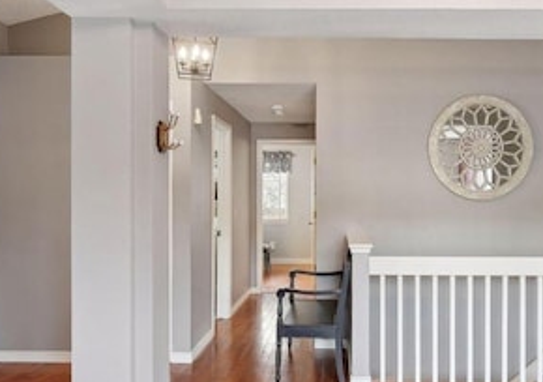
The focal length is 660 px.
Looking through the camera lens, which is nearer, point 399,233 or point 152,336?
point 152,336

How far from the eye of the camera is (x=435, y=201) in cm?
530

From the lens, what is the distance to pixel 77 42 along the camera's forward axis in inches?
112

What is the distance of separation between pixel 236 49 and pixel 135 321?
3.36 meters

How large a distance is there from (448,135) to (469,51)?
0.70 metres

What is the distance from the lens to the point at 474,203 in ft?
17.3

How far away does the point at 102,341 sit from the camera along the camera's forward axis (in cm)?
279

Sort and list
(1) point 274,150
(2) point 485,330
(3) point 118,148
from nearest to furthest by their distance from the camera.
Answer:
(3) point 118,148
(2) point 485,330
(1) point 274,150

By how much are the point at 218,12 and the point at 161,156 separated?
0.71 metres

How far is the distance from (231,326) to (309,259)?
6.04 m

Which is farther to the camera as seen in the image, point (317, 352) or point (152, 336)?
point (317, 352)

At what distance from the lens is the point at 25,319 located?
208 inches

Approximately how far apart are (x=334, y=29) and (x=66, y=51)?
3.22 m

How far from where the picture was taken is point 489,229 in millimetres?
5236

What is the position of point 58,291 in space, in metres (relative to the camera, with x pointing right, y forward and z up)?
(-1.62, 5.24, -0.78)

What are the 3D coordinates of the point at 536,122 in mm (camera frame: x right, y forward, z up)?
(2146, 5210, 551)

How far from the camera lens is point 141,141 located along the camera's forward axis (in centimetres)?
287

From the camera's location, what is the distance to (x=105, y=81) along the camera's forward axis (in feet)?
9.22

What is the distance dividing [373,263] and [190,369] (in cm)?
169

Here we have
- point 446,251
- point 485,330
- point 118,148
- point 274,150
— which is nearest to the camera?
point 118,148

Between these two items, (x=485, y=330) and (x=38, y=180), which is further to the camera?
(x=38, y=180)

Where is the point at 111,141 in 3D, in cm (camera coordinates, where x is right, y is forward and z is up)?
(-65, 279, 20)

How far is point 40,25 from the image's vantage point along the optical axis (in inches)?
221
